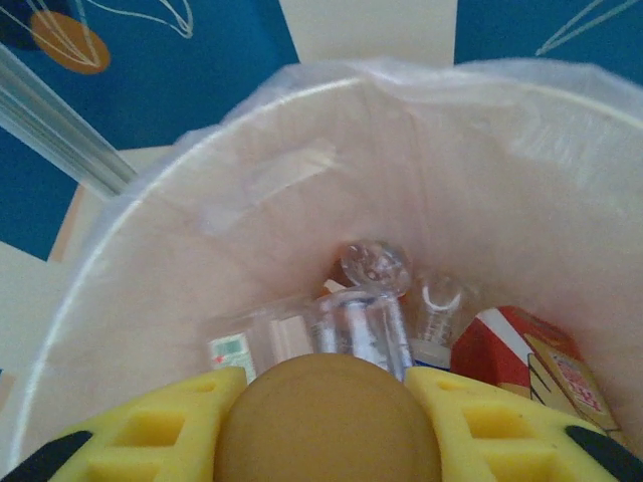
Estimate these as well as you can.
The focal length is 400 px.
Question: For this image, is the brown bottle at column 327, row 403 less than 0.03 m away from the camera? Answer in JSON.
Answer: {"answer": false}

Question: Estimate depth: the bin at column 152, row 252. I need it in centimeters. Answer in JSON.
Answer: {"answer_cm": 19.4}

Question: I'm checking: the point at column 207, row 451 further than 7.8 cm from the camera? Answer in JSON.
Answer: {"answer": false}

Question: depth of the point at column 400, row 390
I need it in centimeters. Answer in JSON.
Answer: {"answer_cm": 7.4}

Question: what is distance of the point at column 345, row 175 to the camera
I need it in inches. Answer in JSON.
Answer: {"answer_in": 9.0}

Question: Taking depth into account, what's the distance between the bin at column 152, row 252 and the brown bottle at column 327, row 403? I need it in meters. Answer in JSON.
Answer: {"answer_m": 0.151}

